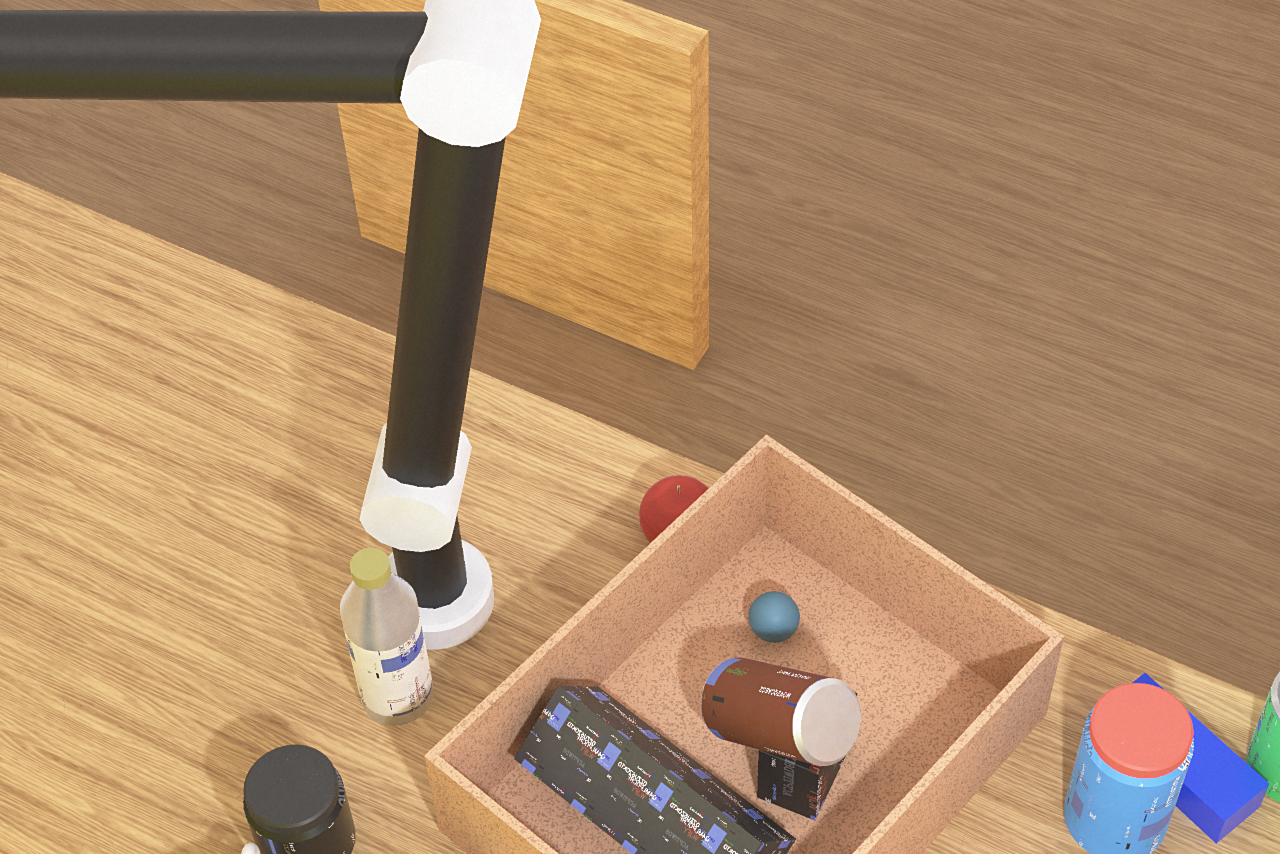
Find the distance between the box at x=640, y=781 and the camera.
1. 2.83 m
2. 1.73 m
2
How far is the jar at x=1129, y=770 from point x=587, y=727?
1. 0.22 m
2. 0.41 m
2
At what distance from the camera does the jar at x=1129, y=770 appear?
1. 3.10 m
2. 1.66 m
2
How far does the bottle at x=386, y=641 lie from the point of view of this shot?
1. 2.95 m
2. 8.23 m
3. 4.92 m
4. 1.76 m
4
